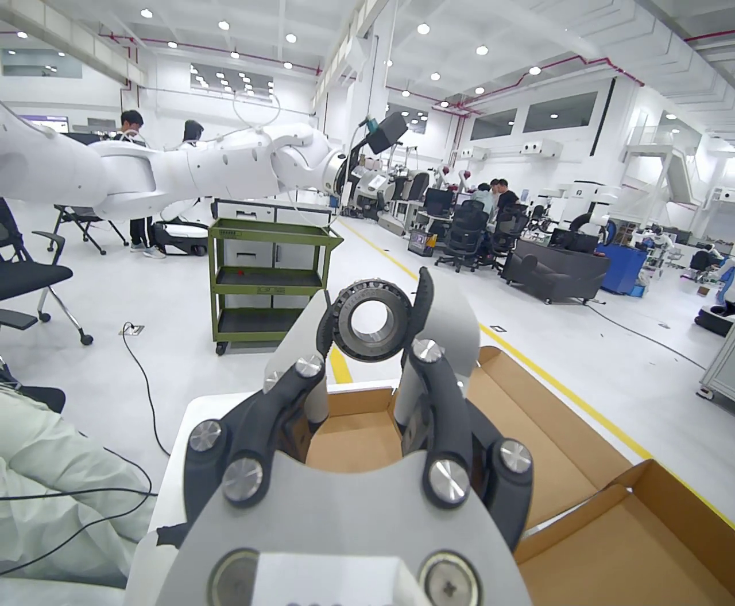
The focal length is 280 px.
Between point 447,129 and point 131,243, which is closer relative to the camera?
point 131,243

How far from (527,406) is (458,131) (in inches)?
300.56

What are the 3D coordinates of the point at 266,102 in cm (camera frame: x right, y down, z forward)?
(-207.5, -425.8, 613.3)

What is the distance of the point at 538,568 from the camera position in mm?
281

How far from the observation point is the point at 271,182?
50.3 cm

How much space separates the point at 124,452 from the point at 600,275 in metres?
4.15

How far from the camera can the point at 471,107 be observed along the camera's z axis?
6.39 meters

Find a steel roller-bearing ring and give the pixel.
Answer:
(372, 329)

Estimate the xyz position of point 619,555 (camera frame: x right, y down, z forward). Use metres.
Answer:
(0.289, 0.294, 0.252)

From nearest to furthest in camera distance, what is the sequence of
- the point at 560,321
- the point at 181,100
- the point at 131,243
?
the point at 560,321
the point at 131,243
the point at 181,100

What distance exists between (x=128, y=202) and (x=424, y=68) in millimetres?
7140

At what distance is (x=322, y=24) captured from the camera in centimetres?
474.1

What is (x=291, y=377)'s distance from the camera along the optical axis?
0.08 metres

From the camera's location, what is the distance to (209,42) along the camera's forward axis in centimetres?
559.6

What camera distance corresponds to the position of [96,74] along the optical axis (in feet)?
17.49

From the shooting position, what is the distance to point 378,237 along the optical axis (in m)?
5.12

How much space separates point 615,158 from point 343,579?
23.223 ft

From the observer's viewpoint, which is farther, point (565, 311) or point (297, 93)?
point (297, 93)
